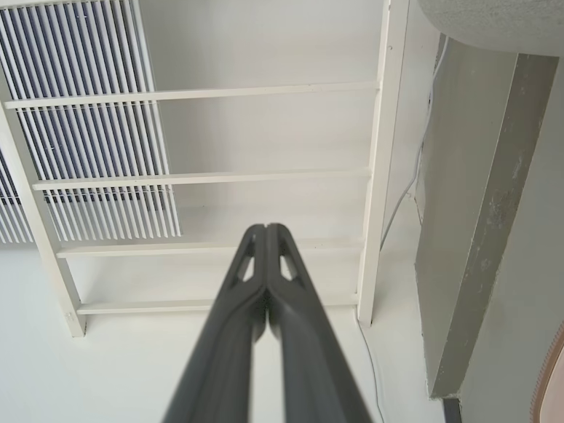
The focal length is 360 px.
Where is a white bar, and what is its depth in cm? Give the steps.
Position in the image: (338, 86)
Edge pixels: (4, 104), (377, 84)
Apparent size = √((377 - 4)² + (104 - 84)²) = 374 px
True size ≈ 80.9 cm
Depth = focal length × true size / apparent size = 360 × 80.9 / 374 = 77.9 cm
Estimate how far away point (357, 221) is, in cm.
111.6
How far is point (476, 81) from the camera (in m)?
0.69
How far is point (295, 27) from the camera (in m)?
0.91
